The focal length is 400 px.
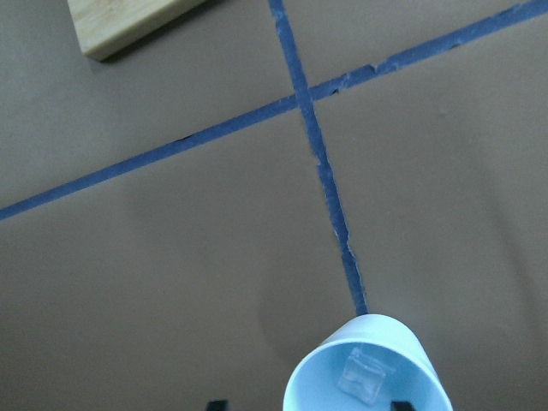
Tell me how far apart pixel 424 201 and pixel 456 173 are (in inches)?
1.00

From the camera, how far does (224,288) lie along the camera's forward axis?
0.955 ft

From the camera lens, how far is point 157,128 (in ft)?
1.012

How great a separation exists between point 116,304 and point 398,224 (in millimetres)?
229

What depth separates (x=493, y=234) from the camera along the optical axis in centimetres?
23.6

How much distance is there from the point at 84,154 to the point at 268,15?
0.187 metres

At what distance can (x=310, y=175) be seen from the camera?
27.1cm

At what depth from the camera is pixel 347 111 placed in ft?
0.861

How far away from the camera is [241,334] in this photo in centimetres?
28.7

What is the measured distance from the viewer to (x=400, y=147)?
0.252 m

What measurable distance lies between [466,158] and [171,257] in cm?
21.7

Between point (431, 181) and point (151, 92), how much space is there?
217 mm

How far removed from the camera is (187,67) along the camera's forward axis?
11.80 inches

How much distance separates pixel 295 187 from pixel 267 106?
0.201ft

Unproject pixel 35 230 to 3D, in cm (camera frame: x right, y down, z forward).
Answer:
(-21.1, 2.3, 34.8)

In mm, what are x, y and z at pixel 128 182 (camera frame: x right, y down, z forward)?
(-117, -17, 317)

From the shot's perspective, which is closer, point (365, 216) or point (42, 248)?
point (365, 216)

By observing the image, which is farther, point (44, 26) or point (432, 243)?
point (44, 26)

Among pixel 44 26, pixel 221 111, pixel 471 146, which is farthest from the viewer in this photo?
pixel 44 26

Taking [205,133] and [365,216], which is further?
[205,133]

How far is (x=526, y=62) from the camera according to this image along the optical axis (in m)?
0.230

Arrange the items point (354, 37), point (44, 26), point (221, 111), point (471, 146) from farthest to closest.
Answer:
1. point (44, 26)
2. point (221, 111)
3. point (354, 37)
4. point (471, 146)

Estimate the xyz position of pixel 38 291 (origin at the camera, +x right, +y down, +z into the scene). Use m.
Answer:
(-0.209, 0.077, 0.348)
